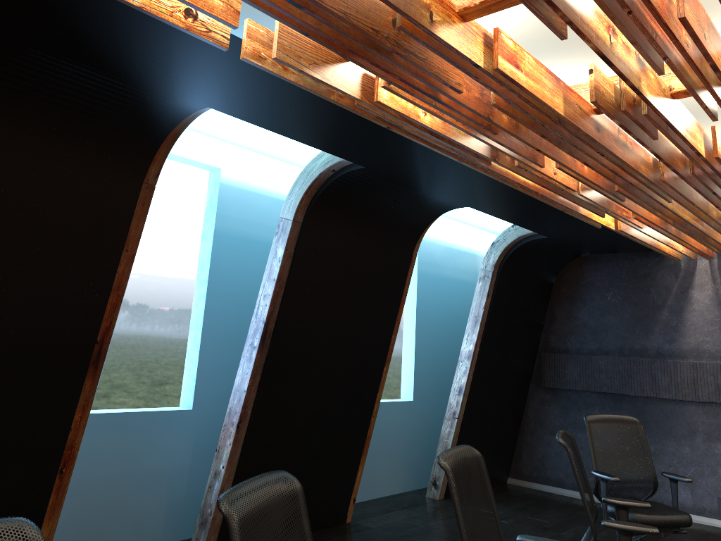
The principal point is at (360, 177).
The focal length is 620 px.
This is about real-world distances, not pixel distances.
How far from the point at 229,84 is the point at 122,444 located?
3.30 meters

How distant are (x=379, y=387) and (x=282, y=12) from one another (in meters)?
4.70

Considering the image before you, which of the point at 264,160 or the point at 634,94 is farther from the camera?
the point at 264,160

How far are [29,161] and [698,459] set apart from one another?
749 centimetres

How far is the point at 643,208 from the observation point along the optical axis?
5.07 m

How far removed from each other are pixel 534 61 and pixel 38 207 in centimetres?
291

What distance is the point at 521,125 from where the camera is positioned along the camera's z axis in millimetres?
3648

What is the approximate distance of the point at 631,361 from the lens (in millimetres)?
7716

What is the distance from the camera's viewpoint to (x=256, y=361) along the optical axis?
500 cm

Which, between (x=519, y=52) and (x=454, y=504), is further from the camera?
(x=519, y=52)

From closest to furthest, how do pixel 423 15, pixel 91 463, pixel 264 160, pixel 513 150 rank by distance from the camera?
1. pixel 423 15
2. pixel 513 150
3. pixel 91 463
4. pixel 264 160

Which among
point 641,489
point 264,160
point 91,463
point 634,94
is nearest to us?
point 634,94

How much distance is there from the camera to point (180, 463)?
5.33 m

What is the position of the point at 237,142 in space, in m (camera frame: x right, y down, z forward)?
(-1.22, -0.35, 6.14)

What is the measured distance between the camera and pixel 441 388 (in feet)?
27.4

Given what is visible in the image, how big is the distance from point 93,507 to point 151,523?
1.85ft

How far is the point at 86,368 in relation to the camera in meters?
3.97

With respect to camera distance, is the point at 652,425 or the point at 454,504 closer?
the point at 454,504

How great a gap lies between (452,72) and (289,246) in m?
2.59

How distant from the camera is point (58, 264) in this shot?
3.76m

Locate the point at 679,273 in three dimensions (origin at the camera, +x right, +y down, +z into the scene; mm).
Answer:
(3932, 1182, 7620)

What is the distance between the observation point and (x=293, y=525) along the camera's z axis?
215cm

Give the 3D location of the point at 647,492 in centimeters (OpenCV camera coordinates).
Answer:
(241, 265, 519)
